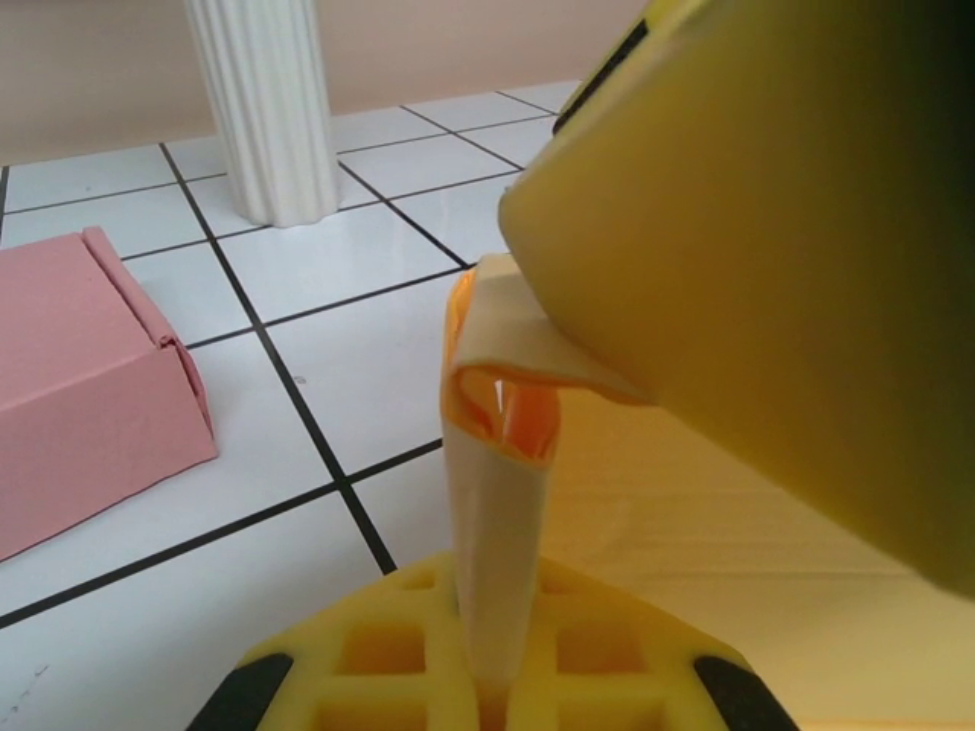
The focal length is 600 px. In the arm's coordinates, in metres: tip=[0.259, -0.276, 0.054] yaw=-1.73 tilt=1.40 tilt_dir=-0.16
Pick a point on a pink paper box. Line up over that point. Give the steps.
Pink paper box: pixel (102, 399)
Spot straight below the gripper: below the image
Gap right in the image ≈ -0.104 m
Gap up in the image ≈ 0.069 m
Image right, in the arm's axes = (cos(yaw), sin(yaw)) = (cos(-1.73), sin(-1.73)) = (-0.159, -0.987)
Image up, in the arm's axes = (-sin(yaw), cos(yaw)) = (0.987, -0.159)
Move = gap right × image right + gap up × image up = -0.104 × (-0.159, -0.987) + 0.069 × (0.987, -0.159) = (0.085, 0.092) m
Goal = tip + move = (0.259, -0.276) + (0.085, 0.092) = (0.344, -0.184) m
Length of the move = √(0.085² + 0.092²) = 0.125 m
Lined up to begin with (within 0.02 m)? 0.125 ≥ 0.02, so no
